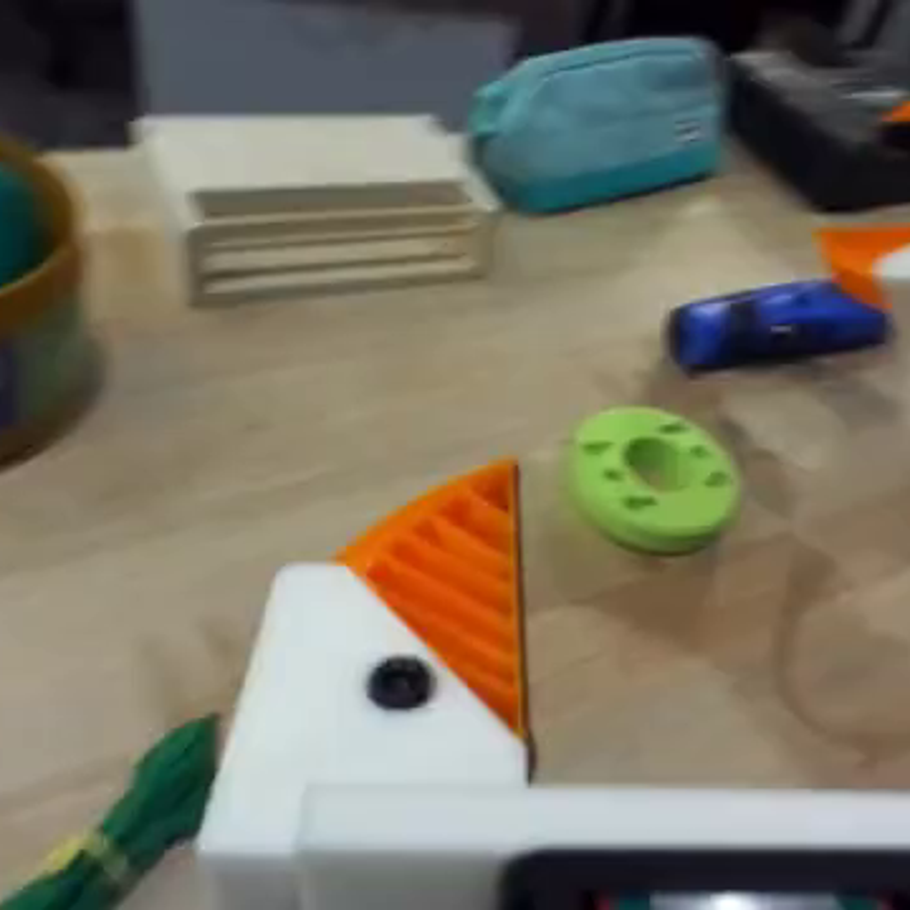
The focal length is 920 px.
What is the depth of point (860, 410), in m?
0.583
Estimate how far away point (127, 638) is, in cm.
36.3
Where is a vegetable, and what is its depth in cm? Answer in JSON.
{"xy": [135, 822], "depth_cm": 29.7}
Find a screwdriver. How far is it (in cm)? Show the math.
Pixel: (782, 322)
Edges: (772, 287), (783, 360)
Size in pixels = sqrt((783 - 772)^2 + (360 - 287)^2) = 74 px
Actual size: about 4.6 cm
Depth = focal length * actual size / size in pixels = 920 * 4.6 / 74 = 57.2 cm
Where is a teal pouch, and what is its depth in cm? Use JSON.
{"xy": [602, 115], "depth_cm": 64.6}
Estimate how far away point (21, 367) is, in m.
0.368
